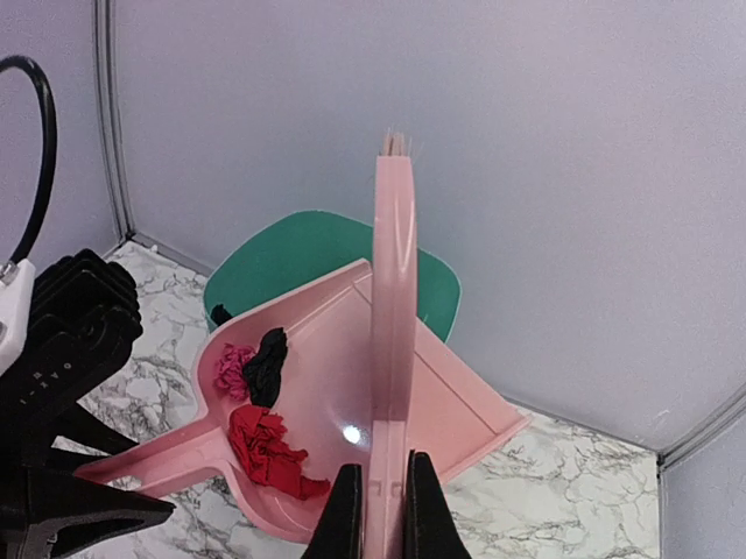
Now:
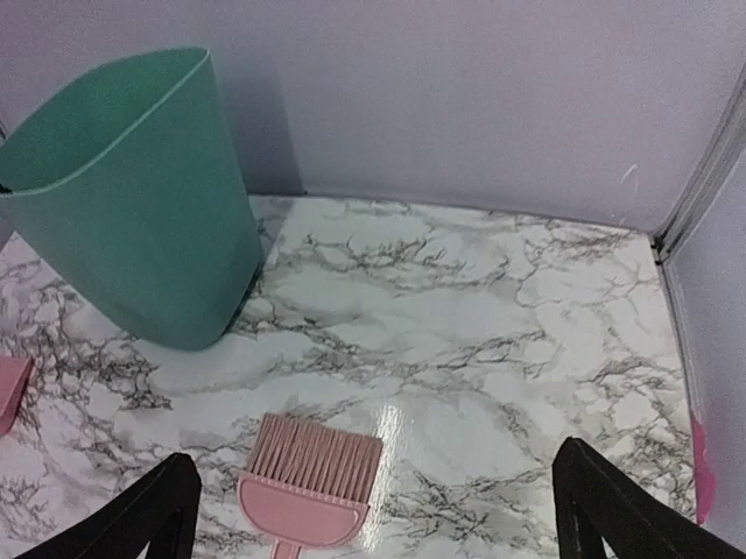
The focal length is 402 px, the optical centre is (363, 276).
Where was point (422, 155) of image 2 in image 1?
[528, 370]
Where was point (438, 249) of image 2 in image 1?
[519, 445]
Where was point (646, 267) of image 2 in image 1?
[650, 480]
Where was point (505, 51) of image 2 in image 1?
[624, 324]
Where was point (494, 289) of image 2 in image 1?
[552, 484]
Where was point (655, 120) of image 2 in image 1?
[694, 385]
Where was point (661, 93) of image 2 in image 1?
[706, 370]
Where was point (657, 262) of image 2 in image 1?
[658, 475]
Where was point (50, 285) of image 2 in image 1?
[148, 360]
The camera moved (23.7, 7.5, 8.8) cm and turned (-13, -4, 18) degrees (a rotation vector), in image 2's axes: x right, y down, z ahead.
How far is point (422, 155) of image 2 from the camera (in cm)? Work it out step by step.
In image 1: (528, 370)
Lens distortion: too large to triangulate
Depth ≈ 48.3 cm
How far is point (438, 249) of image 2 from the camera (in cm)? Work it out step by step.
In image 1: (519, 445)
Lens distortion: too large to triangulate
Depth ≈ 47.7 cm
